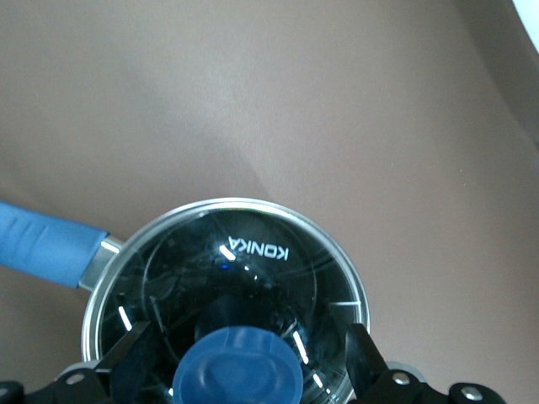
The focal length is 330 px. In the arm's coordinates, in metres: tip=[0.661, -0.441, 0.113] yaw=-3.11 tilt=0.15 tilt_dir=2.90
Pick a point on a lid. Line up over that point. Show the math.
Lid: at (217, 264)
Spot straight below the gripper: (251, 328)
Error right in the image ≈ -0.017 m
Error up in the image ≈ 0.022 m
Image right, in the arm's axes = (cos(yaw), sin(yaw)) = (cos(-3.11), sin(-3.11)) = (-1.000, -0.032)
Image up, in the arm's axes = (-sin(yaw), cos(yaw)) = (0.032, -1.000)
Move = error right · image right + error up · image up = -0.017 · (-1.000, -0.032) + 0.022 · (0.032, -1.000) = (0.018, -0.021) m
Target = tip + move = (0.661, -0.441) + (0.018, -0.021) = (0.679, -0.462) m
Length of the move = √(0.018² + (-0.021)²) = 0.028 m
Lined up to begin with (within 0.02 m)? 0.028 ≥ 0.02, so no
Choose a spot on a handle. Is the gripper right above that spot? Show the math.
Handle: at (47, 247)
Spot straight below the gripper: (251, 328)
Error right in the image ≈ -0.110 m
Error up in the image ≈ 0.039 m
Image right, in the arm's axes = (cos(yaw), sin(yaw)) = (cos(-3.11), sin(-3.11)) = (-1.000, -0.032)
Image up, in the arm's axes = (-sin(yaw), cos(yaw)) = (0.032, -1.000)
Move = error right · image right + error up · image up = -0.110 · (-1.000, -0.032) + 0.039 · (0.032, -1.000) = (0.111, -0.035) m
Target = tip + move = (0.661, -0.441) + (0.111, -0.035) = (0.772, -0.476) m
Length of the move = √(0.111² + (-0.035)²) = 0.116 m
Lined up (within 0.02 m)? 0.116 ≥ 0.02, so no
